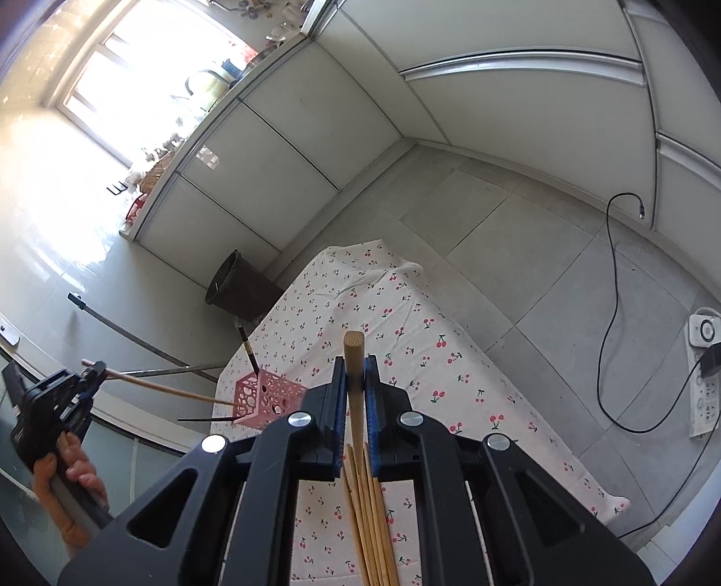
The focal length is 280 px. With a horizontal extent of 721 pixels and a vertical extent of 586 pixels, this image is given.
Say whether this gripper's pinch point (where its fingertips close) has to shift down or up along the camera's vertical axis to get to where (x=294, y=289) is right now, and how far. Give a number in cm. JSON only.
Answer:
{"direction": "up", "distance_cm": 5.6}

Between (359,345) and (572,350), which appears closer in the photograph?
(359,345)

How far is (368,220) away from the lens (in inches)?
43.52

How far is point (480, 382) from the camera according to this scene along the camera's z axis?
0.259 meters

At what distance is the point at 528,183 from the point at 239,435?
985mm

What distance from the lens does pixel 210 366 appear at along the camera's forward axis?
764mm

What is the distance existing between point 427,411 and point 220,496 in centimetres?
26.8

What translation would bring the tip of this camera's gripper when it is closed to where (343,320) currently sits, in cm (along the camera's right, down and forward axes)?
(-2.1, 0.0, 32.5)

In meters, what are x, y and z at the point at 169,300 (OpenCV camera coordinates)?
(-0.804, 0.012, 1.003)

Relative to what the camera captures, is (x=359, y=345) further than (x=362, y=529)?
No

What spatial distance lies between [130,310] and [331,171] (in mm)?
1029

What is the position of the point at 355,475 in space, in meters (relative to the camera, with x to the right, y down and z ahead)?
(-0.001, 0.215, 0.288)

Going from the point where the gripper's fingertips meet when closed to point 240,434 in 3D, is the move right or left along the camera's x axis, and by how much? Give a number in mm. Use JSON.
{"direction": "left", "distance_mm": 239}

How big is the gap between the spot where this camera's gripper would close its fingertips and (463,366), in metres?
0.196

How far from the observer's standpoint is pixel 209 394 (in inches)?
33.99

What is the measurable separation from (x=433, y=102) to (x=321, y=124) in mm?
526

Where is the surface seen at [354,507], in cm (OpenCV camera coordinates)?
(-0.1, 24.8, 26.1)

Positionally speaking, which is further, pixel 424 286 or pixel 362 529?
pixel 424 286

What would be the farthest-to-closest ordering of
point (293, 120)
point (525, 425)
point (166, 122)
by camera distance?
point (166, 122) → point (293, 120) → point (525, 425)

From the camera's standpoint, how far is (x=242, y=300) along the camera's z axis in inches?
41.98

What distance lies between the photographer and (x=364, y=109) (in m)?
1.016

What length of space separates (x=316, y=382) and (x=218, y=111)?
1.097 meters

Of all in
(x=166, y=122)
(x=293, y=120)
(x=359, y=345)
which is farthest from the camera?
(x=166, y=122)

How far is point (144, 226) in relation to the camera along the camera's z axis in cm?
98.6

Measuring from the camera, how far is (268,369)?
52.3cm

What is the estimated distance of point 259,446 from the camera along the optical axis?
6.6 cm

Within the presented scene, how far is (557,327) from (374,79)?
1000 mm
